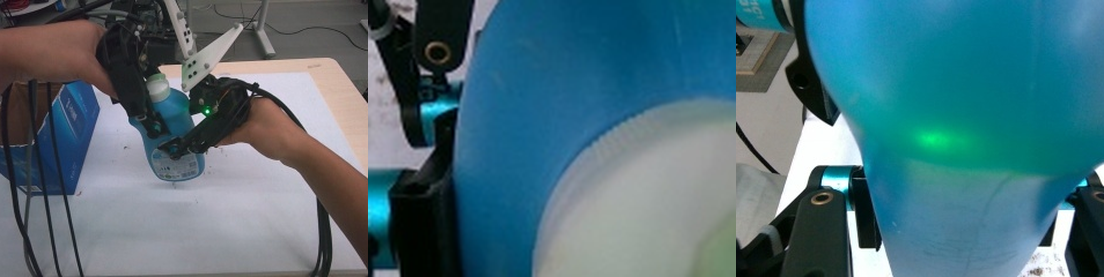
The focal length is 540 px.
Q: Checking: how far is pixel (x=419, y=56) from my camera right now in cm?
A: approximately 11.2 centimeters
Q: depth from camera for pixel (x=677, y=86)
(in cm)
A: approximately 6.6 centimeters
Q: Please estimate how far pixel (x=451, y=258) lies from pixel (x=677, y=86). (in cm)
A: approximately 4.6 centimeters
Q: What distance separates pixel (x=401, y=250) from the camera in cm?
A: approximately 8.6 centimeters
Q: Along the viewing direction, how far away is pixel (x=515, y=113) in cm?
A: approximately 7.5 centimeters
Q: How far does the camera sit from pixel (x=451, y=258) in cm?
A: approximately 8.8 centimeters
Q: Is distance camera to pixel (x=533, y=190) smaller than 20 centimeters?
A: yes
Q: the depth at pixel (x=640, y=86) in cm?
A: approximately 6.6 centimeters
